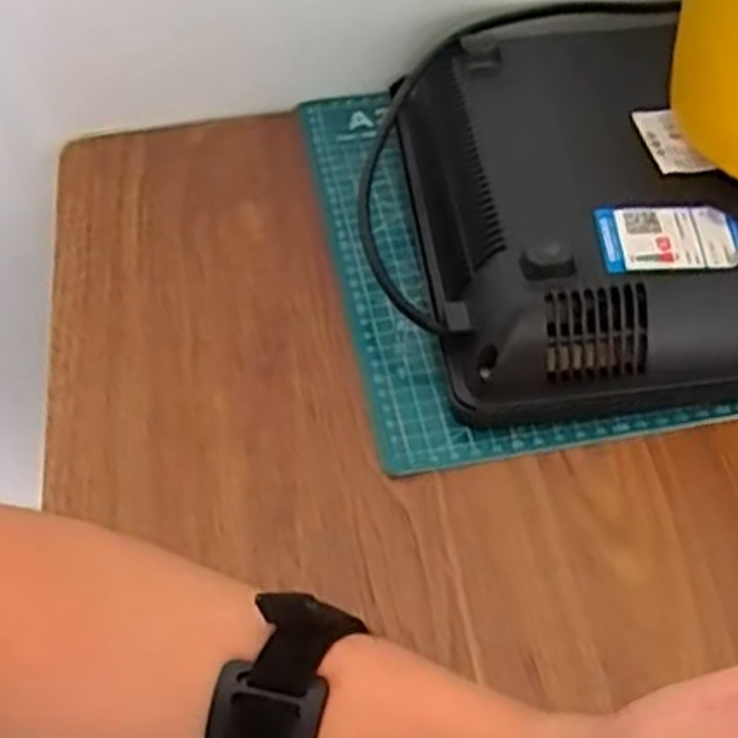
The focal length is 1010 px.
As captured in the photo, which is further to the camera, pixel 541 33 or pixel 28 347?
pixel 28 347

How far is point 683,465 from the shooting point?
45.7 cm

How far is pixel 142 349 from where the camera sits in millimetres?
523

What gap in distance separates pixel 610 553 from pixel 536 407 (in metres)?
0.081

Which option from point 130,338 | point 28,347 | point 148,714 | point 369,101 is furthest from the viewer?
point 28,347

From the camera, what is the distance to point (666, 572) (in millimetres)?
420

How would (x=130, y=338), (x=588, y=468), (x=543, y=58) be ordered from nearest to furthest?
(x=588, y=468)
(x=130, y=338)
(x=543, y=58)

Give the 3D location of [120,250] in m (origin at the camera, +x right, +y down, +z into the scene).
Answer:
(-0.138, -0.065, 0.579)

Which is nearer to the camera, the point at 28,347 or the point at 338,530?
the point at 338,530

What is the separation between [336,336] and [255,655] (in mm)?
226

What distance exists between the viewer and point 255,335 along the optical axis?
1.723 ft

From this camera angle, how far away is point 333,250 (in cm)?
56.6

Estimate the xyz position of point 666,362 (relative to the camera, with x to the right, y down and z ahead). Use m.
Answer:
(0.141, -0.002, 0.475)

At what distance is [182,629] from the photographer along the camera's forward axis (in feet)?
1.066

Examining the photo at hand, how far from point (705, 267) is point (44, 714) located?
1.107ft

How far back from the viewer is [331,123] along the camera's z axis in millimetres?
645

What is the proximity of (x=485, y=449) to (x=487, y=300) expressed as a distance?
0.070 metres

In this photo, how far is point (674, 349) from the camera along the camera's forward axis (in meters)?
0.475

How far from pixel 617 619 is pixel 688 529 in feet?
0.196

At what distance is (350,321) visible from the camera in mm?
526

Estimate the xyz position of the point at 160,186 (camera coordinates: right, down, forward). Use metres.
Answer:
(-0.123, -0.106, 0.617)

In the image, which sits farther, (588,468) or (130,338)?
(130,338)

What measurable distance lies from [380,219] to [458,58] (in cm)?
10.1
